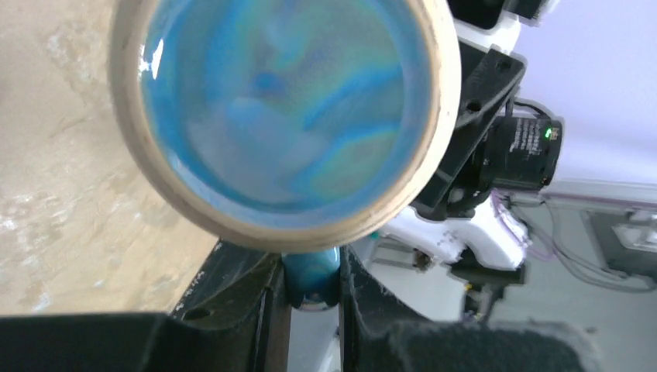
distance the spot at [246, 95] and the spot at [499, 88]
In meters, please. The distance is about 0.163 meters.
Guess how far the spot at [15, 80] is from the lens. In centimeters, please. Its depth is about 26.3 centimeters.
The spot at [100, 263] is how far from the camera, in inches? 13.3 inches, roughly.
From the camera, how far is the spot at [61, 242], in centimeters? It's about 30.5 centimeters away.
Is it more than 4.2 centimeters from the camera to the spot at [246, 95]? yes
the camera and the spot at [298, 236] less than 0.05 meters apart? no
